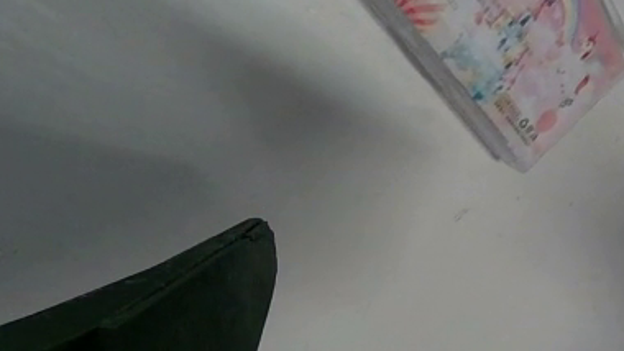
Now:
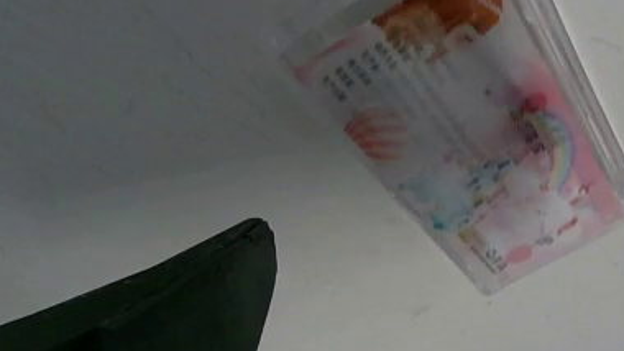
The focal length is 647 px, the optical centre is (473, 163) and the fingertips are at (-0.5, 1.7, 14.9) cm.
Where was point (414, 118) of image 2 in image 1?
out of view
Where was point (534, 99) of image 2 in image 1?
out of view
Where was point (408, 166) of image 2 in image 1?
[447, 31]
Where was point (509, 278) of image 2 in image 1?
[541, 148]
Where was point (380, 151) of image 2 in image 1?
[423, 16]
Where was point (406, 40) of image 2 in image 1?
out of view
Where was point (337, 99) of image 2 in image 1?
out of view
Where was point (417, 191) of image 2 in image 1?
[457, 58]
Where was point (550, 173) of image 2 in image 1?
[563, 25]
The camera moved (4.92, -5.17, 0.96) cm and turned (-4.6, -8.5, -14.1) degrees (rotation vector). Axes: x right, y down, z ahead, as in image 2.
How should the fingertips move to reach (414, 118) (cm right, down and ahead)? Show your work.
Same point in image 1: out of view, so can't triangulate
Estimated depth ≈ 16.5 cm
Right of the camera = (x − centre x) × depth / focal length = (414 − 473) × 16.5 / 647 = -1.5 cm
Down from the camera = (y − centre y) × depth / focal length = (118 − 163) × 16.5 / 647 = -1.1 cm
Offset = (right, down, depth) − fingertips = (-1.5, -1.1, 16.5) − (-0.5, 1.7, 14.9) = (-1.0, -2.8, 1.6) cm
Is that point where the fingertips would close? no
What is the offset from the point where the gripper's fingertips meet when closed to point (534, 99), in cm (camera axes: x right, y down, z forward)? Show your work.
Same point in image 1: out of view, so can't triangulate
Estimated depth ≈ 17.1 cm
Right of the camera = (x − centre x) × depth / focal length = (534 − 473) × 17.1 / 647 = 1.6 cm
Down from the camera = (y − centre y) × depth / focal length = (99 − 163) × 17.1 / 647 = -1.7 cm
Offset = (right, down, depth) − fingertips = (1.6, -1.7, 17.1) − (-0.5, 1.7, 14.9) = (2.1, -3.4, 2.2) cm
Is that point where the fingertips would close? no
